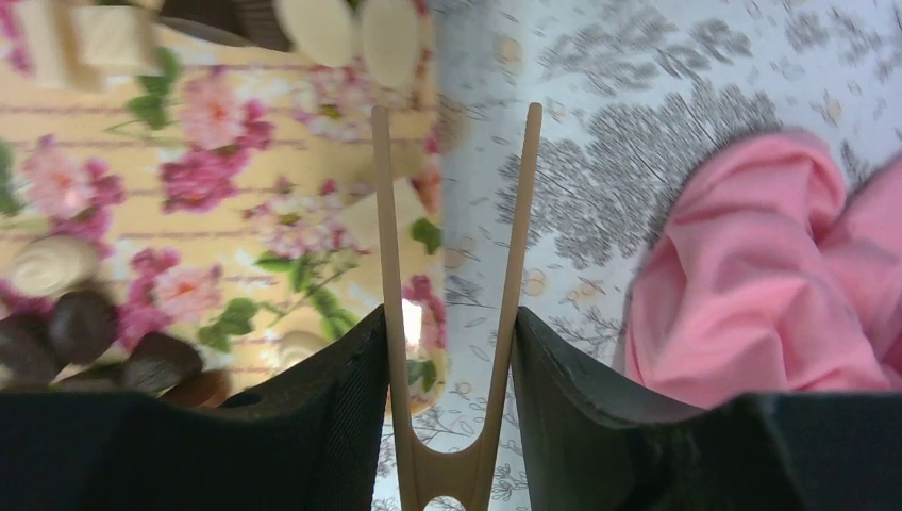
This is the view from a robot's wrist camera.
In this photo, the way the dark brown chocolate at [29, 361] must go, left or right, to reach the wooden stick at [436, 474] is right.
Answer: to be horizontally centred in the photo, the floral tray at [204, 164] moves right.
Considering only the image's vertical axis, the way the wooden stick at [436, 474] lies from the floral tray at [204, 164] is down.
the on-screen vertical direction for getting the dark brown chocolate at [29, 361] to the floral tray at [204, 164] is up
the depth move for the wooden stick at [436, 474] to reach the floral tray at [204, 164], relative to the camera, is farther
